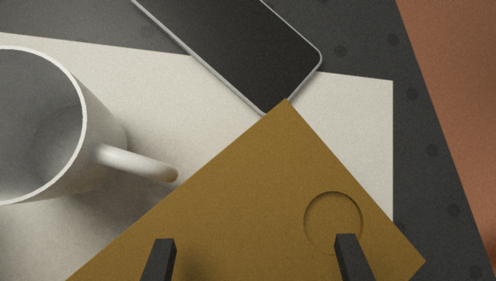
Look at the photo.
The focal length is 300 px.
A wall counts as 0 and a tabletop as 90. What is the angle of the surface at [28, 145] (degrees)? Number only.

7

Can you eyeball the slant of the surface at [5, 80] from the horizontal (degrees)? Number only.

88

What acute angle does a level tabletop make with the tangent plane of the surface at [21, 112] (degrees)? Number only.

86

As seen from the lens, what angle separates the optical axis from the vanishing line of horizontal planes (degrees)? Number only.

79

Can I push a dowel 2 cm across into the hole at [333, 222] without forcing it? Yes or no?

Yes.

